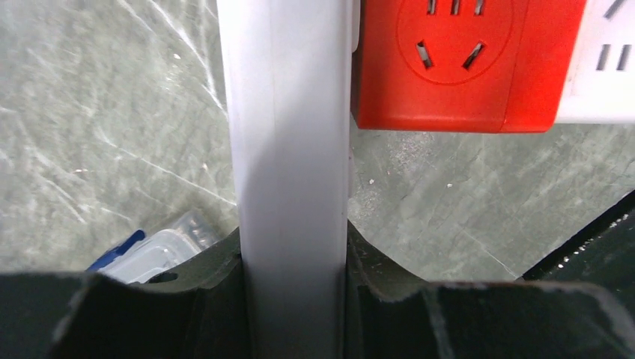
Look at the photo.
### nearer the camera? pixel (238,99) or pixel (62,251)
pixel (238,99)

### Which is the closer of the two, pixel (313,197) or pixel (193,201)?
pixel (313,197)

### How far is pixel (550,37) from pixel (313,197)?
roughly 8.1cm

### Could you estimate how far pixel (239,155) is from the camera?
roughly 8.0cm

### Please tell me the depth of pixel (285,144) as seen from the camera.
roughly 7.9cm

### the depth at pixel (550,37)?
roughly 9.1cm

